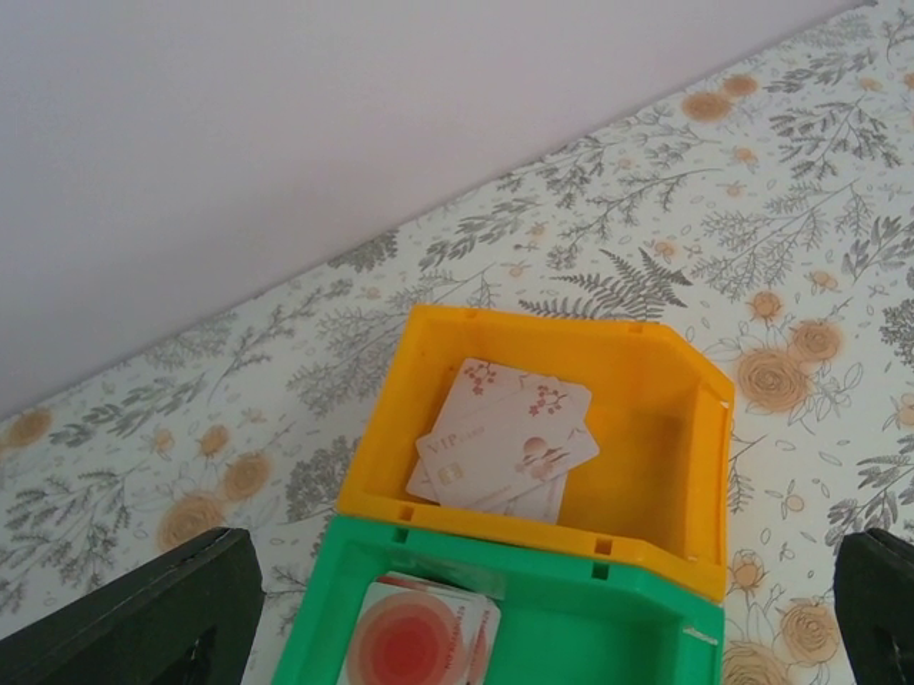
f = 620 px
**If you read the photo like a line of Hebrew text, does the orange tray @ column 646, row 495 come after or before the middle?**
before

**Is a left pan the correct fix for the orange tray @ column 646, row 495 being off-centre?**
no

